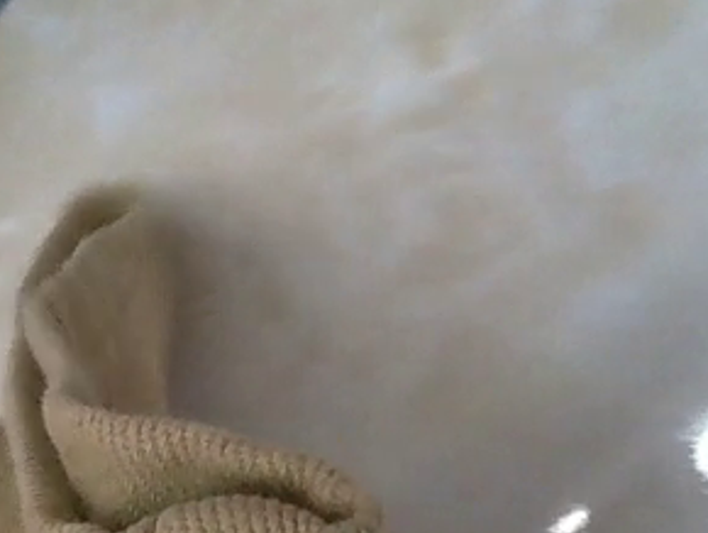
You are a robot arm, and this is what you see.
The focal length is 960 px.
Could you work out the distance between point [174, 367] and point [377, 289]?
(A) 6 cm (B) 23 cm (C) 12 cm
Answer: A
How much distance separates the camera from point [230, 348]?
(A) 25 cm (B) 45 cm (C) 14 cm (D) 81 cm
Answer: A
distance from camera to point [364, 243]?
(A) 249 cm (B) 54 cm (C) 25 cm (D) 116 cm
Answer: C
Any idea how far point [364, 243] is from point [433, 28]?
(A) 10 cm (B) 6 cm
Answer: B
what is distance of point [174, 367] to the camera
(A) 49 cm (B) 26 cm (C) 13 cm (D) 93 cm
Answer: B
What is the depth value of point [433, 28]?
(A) 26 cm (B) 39 cm (C) 17 cm
Answer: A
depth of point [506, 504]
(A) 38 cm (B) 23 cm
Answer: B
Compute the norm of the vector from point [506, 504] to point [230, 348].
(A) 5 cm (B) 8 cm (C) 13 cm (D) 19 cm
Answer: B
